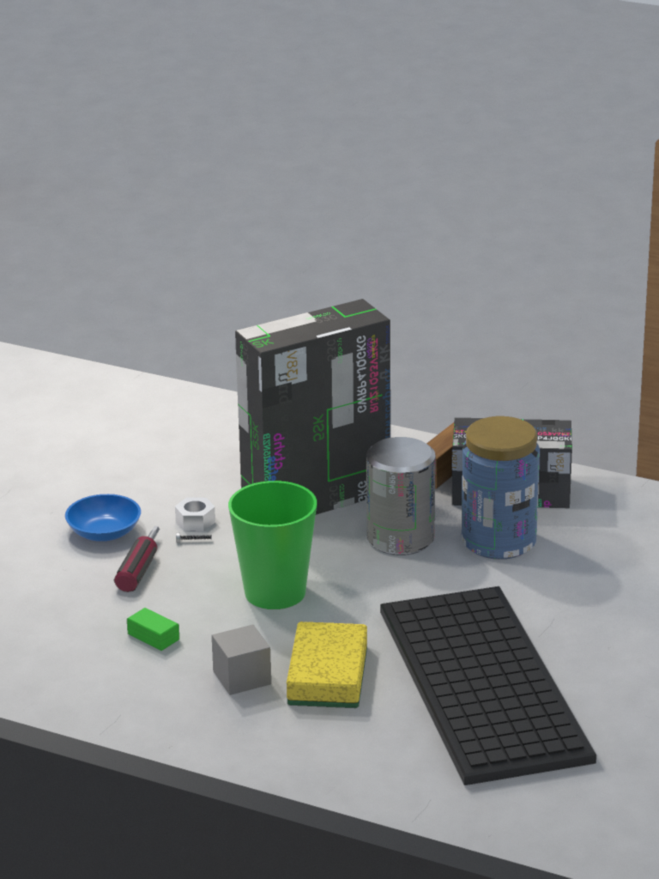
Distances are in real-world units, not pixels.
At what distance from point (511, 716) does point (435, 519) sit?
39.6cm

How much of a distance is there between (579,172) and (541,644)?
11.773 feet

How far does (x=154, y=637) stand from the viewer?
2.395 m

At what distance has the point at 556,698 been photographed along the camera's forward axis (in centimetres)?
228.8

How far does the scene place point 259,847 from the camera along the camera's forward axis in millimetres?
1552

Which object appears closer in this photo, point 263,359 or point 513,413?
point 263,359

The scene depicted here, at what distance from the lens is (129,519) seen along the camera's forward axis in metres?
2.606

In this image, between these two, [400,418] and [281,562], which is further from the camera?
[400,418]

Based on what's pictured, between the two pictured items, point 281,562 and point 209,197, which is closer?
point 281,562

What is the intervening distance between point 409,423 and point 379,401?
84.91 inches

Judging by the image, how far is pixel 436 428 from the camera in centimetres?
473.3

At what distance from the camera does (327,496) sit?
2.621 metres

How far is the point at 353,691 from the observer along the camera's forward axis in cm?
229.6

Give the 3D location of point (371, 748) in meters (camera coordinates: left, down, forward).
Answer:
(-0.041, 0.294, 2.251)

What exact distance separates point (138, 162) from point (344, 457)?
3.457 meters

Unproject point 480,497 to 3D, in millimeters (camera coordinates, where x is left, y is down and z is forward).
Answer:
(-160, 61, 2504)

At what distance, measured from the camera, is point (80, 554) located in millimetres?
2560

